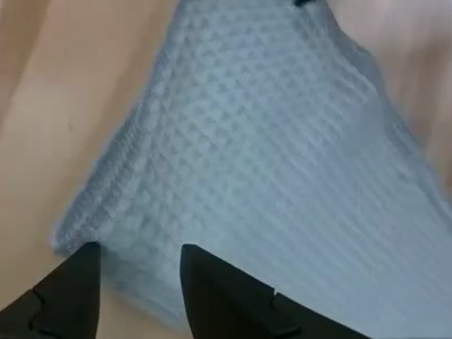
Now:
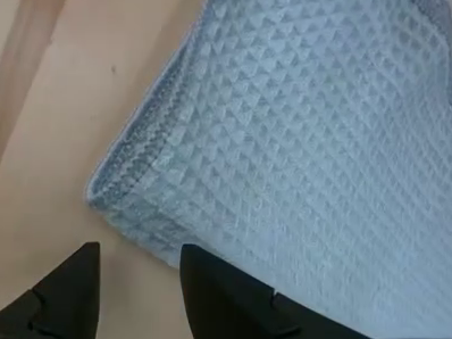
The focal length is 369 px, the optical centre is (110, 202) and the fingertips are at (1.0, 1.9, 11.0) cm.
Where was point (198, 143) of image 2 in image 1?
[154, 191]
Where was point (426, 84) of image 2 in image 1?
[364, 124]
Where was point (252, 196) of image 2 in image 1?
[210, 235]
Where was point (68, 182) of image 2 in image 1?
[32, 233]
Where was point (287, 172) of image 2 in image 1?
[243, 210]
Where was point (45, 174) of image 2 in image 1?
[10, 227]
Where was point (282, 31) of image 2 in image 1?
[225, 85]
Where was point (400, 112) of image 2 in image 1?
[344, 150]
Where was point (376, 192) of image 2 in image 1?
[331, 224]
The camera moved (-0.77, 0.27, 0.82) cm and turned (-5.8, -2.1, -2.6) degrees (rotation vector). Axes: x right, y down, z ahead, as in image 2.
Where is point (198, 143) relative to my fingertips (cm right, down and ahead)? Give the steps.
Match in image 1: (154, 191)
Lens distortion: small
Without the rotation = (154, 191) rotated by (5.8, 2.1, 2.6) degrees = (170, 156)
Disparity in x = 170 - 198 = -28 px
Pixels from centre = 170 - 110 = 60 px
Depth = (focal length * move right - pixels from centre * move ahead) / disparity = (369 * (-0.77) - 60 * 0.82) / (-28) = (-284.13 - 49.2) / (-28) = -333.33 / (-28) = 11.9 cm
Right of the camera = (x - centre x) * depth / focal length = (198 - 110) * 11.9 / 369 = 2.8 cm
Down from the camera = (y - centre y) * depth / focal length = (143 - 202) * 11.9 / 369 = -1.9 cm
From the fingertips = (right, down, depth) - fingertips = (2.8, -1.9, 11.9) - (1.0, 1.9, 11.0) = (1.8, -3.8, 0.9) cm
Would closing now pinch that exact spot? no
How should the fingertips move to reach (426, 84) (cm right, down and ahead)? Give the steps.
Match in image 1: (364, 124)
Lens distortion: small
Without the rotation = (364, 124) rotated by (5.8, 2.1, 2.6) degrees = (396, 94)
Disparity in x = 396 - 426 = -30 px
Pixels from centre = 396 - 110 = 286 px
Depth = (focal length * move right - pixels from centre * move ahead) / disparity = (369 * (-0.77) - 286 * 0.82) / (-30) = (-284.13 - 234.52) / (-30) = -518.65 / (-30) = 17.3 cm
Right of the camera ~ 15.1 cm
Down from the camera ~ -5.6 cm
From the fingertips = (right, down, depth) - fingertips = (15.1, -5.6, 17.3) - (1.0, 1.9, 11.0) = (14.1, -7.5, 6.3) cm
Would closing now pinch that exact spot? no
